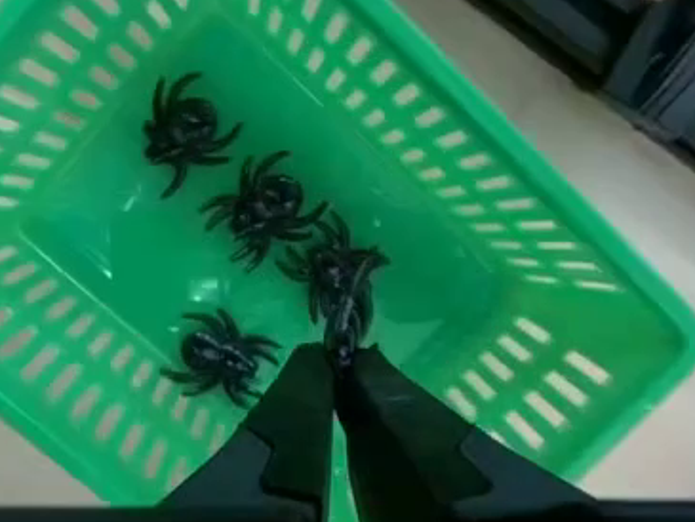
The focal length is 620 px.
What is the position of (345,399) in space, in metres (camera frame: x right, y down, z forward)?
(-0.001, 0.021, 0.096)

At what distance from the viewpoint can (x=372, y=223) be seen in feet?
0.588

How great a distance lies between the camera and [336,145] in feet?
0.572

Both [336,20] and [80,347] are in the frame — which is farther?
[80,347]

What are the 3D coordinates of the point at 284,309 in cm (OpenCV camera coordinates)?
(-1.9, 1.4, 17.8)

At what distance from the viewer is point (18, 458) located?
0.582 feet

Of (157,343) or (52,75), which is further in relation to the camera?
(157,343)

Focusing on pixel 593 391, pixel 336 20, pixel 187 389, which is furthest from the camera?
pixel 187 389

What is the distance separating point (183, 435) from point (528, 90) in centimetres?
13.5

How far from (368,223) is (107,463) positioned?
0.094 metres

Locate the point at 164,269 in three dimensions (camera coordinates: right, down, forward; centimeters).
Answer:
(-5.2, 0.2, 17.3)

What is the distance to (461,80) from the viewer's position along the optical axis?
0.122 metres

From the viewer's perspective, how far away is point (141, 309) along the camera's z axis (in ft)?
0.567

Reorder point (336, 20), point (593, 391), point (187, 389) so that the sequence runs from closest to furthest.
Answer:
point (336, 20) < point (593, 391) < point (187, 389)

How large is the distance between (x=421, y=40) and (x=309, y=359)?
64mm

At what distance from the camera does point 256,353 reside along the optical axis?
17.7 cm

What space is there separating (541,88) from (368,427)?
131 mm

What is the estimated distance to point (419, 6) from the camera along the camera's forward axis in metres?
0.175

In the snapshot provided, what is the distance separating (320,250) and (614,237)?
7.7 centimetres

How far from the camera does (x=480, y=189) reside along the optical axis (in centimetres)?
15.4

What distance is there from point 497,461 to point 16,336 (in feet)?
0.381

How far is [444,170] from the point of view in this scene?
0.526 ft
